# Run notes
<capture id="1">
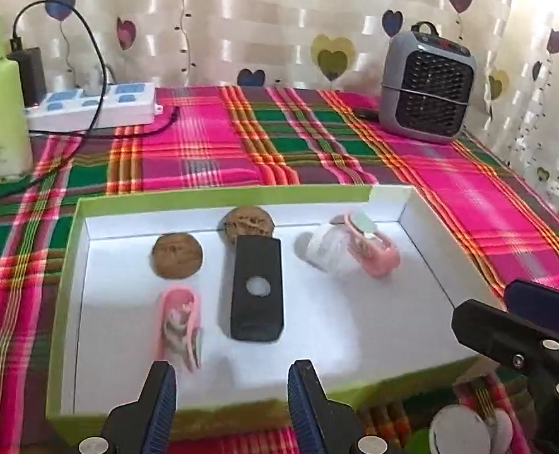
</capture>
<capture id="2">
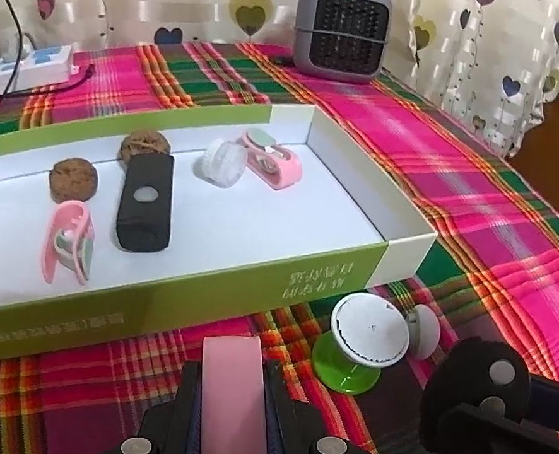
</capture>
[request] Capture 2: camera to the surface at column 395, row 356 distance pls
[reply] ~13.8 centimetres.
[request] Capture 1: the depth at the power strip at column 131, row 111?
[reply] ~37.8 centimetres.
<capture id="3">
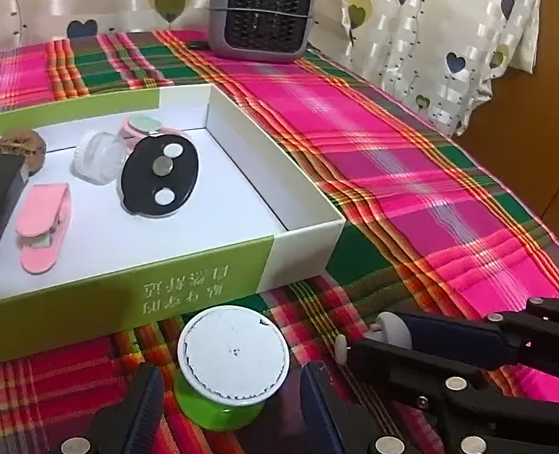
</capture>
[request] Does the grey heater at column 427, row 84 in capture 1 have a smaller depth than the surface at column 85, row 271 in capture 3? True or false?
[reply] False.
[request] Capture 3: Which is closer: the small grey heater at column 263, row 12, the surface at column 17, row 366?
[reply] The surface at column 17, row 366.
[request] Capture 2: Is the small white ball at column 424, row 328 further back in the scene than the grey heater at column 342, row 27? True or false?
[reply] False.
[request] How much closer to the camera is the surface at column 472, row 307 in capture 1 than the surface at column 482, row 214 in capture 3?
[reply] 13.8 centimetres.
